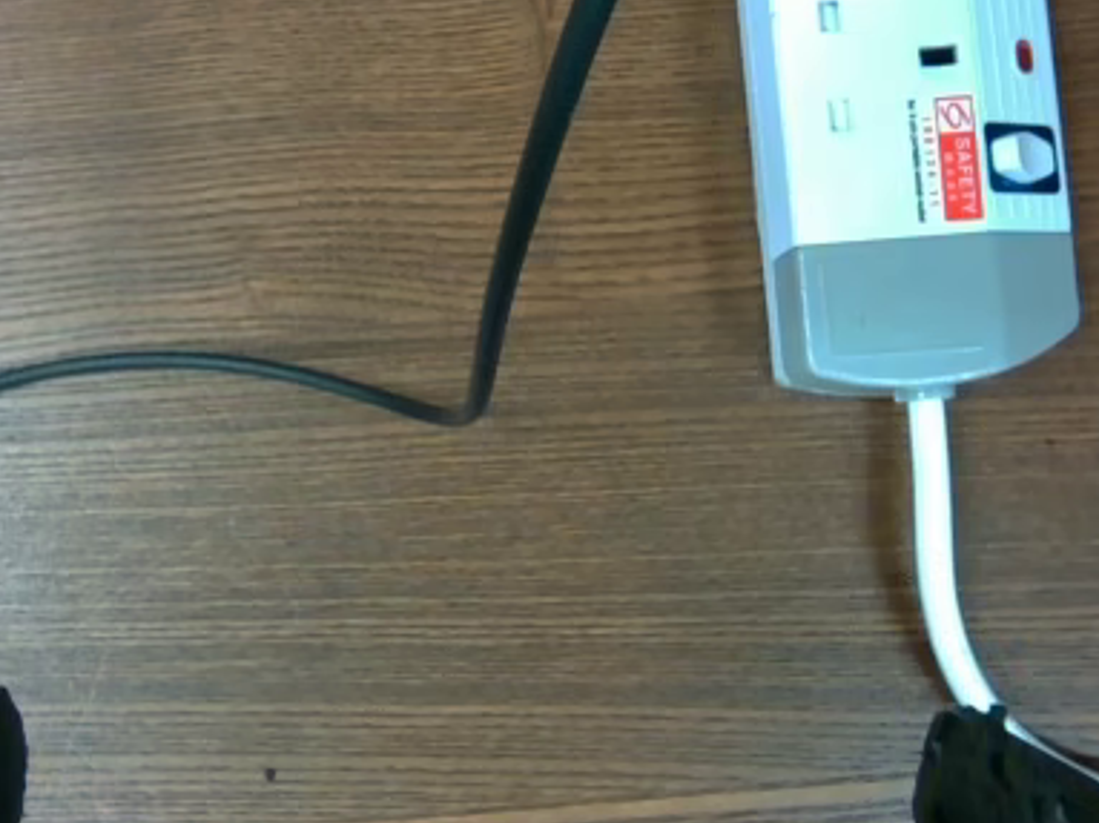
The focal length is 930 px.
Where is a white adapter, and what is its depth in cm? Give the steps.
Location: (893, 1)
Edge pixels: (753, 152), (1061, 116)
Size in pixels = sqrt((1061 - 753)^2 + (152 - 116)^2) = 310 px
True size ≈ 6.8 cm
Distance = focal length * true size / size in pixels = 930 * 6.8 / 310 = 20.4 cm
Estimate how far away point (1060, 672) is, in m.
0.218
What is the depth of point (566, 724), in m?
0.220
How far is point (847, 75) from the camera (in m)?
0.201
